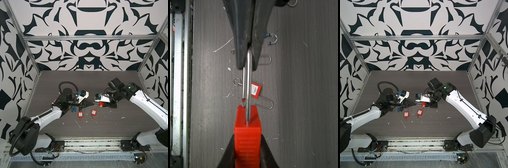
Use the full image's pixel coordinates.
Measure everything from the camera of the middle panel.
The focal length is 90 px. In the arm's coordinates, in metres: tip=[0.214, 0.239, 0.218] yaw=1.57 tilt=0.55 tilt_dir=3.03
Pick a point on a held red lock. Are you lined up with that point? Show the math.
Held red lock: pixel (248, 131)
Going straight down, the gripper lands at: (246, 138)
Offset right in the image ≈ -0.001 m
Offset up in the image ≈ 0.017 m
Image right, in the arm's axes = (cos(yaw), sin(yaw)) = (cos(1.57), sin(1.57)) = (0.001, 1.000)
Image up, in the arm's axes = (-sin(yaw), cos(yaw)) = (-1.000, 0.001)
Move = offset right × image right + offset up × image up = -0.001 × (0.001, 1.000) + 0.017 × (-1.000, 0.001) = (-0.017, -0.001) m
Target = tip + move = (0.214, 0.239) + (-0.017, -0.001) = (0.197, 0.238) m
Length of the move = √((-0.017)² + (-0.001)²) = 0.017 m
Lined up (within 0.02 m)? 0.017 < 0.02, so yes
